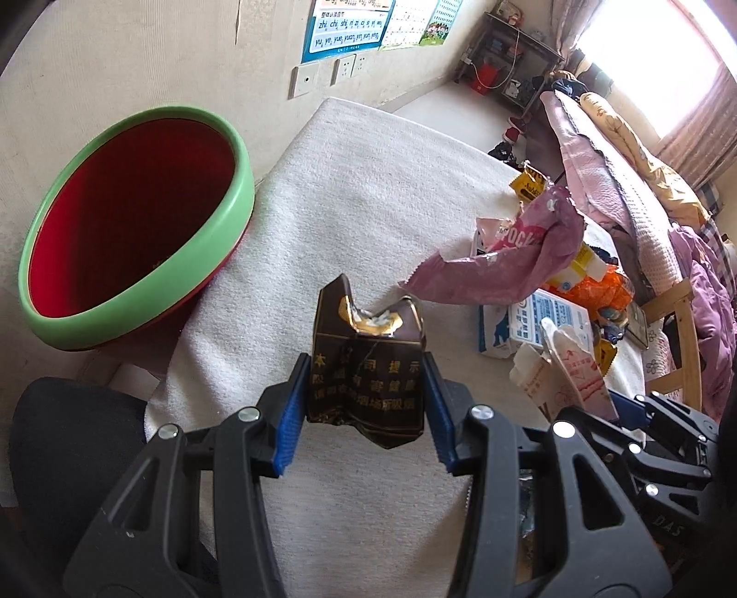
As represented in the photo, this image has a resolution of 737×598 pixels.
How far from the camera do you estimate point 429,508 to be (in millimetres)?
137

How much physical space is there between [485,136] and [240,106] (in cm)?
142.3

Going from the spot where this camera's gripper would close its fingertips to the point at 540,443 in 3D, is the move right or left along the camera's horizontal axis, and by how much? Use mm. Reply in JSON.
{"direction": "right", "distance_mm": 53}

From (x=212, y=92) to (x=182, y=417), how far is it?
0.492m

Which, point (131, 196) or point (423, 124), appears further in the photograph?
point (423, 124)

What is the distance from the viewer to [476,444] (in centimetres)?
6.8

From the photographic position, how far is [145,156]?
8.46 inches

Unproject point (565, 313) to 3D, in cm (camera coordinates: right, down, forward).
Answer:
(16.3, 2.0, 19.0)

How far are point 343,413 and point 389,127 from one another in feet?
1.048

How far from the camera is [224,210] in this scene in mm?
157

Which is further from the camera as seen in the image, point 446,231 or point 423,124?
point 423,124

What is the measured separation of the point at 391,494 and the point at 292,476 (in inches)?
2.37

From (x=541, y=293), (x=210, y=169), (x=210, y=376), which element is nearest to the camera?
(x=210, y=376)

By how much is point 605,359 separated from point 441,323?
19.6 cm

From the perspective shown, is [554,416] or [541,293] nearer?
[554,416]

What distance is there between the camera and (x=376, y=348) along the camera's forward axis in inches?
3.80

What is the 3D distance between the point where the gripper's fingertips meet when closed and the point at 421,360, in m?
0.036

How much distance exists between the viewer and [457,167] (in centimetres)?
30.2

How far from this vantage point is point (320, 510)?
4.89 inches

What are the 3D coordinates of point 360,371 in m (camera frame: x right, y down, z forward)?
(-0.002, 0.029, 0.097)

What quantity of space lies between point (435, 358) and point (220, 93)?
0.528 meters

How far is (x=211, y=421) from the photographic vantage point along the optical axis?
0.128 meters

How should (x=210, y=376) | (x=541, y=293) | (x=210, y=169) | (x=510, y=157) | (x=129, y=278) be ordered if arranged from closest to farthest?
(x=210, y=376) → (x=541, y=293) → (x=210, y=169) → (x=129, y=278) → (x=510, y=157)

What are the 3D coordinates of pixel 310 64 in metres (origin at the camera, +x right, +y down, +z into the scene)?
(-0.131, -0.528, 0.502)

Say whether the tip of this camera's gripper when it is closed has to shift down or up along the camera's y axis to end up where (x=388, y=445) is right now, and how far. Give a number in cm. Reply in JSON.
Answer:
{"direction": "down", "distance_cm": 2.9}

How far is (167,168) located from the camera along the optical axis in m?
0.239

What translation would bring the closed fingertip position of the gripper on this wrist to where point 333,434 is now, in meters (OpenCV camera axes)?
(-0.019, 0.049, 0.018)
